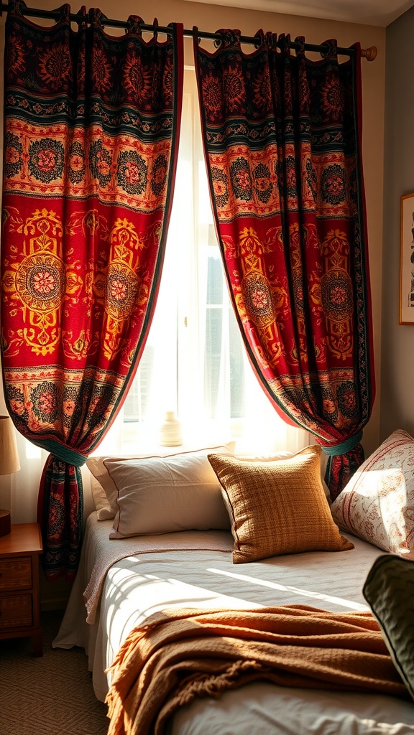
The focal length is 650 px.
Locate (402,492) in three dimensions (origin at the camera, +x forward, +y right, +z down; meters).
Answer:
(2.60, 0.79, 0.50)

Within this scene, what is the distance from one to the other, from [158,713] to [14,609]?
1.29 m

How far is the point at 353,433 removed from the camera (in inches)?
129

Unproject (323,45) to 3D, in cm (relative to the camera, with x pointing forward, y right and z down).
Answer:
(319, 57, -159)

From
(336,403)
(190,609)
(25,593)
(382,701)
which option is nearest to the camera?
(382,701)

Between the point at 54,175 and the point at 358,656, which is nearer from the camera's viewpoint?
the point at 358,656

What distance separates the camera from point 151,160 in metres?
3.02

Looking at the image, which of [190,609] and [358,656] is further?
[190,609]

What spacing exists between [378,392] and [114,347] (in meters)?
1.50

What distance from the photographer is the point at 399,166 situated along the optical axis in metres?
3.31

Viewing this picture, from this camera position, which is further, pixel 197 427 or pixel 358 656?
pixel 197 427

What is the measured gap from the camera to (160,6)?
309cm

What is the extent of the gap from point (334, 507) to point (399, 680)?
1417mm

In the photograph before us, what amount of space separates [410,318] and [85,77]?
6.24ft

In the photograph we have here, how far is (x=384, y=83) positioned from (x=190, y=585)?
9.06ft

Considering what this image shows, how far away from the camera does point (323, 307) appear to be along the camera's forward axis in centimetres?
327

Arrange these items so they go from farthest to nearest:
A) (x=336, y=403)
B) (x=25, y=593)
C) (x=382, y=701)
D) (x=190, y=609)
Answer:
1. (x=336, y=403)
2. (x=25, y=593)
3. (x=190, y=609)
4. (x=382, y=701)

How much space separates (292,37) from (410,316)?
1.54 metres

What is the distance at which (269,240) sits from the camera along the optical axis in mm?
3145

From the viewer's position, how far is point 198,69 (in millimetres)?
3012

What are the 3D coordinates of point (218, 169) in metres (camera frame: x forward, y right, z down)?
(3.08, 0.05, -0.95)

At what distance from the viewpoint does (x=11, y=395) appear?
2.82 m

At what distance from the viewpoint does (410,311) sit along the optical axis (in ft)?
10.6
